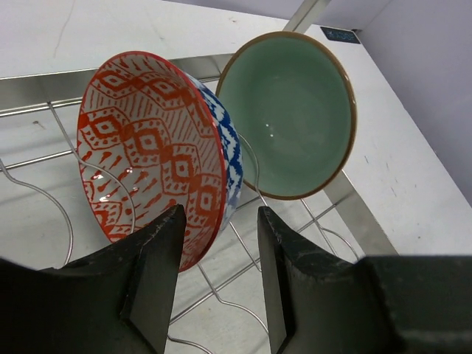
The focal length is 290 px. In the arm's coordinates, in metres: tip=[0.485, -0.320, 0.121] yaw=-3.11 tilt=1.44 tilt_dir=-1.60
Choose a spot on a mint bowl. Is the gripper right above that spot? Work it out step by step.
Mint bowl: at (291, 110)
Going straight down, the gripper lands at: (220, 212)
Offset right in the image ~ 0.058 m
Offset up in the image ~ 0.098 m
Image right, in the arm's axes = (cos(yaw), sin(yaw)) = (cos(-3.11), sin(-3.11)) = (-1.000, -0.032)
Image up, in the arm's axes = (-sin(yaw), cos(yaw)) = (0.032, -1.000)
Move = offset right * image right + offset up * image up = 0.058 * (-1.000, -0.032) + 0.098 * (0.032, -1.000) = (-0.055, -0.100) m
New position = tip + move = (0.485, -0.320) + (-0.055, -0.100) = (0.430, -0.420) m
Length of the move = sqrt((-0.055)**2 + (-0.100)**2) = 0.114 m
Lined up (within 0.02 m)? 0.114 >= 0.02, so no
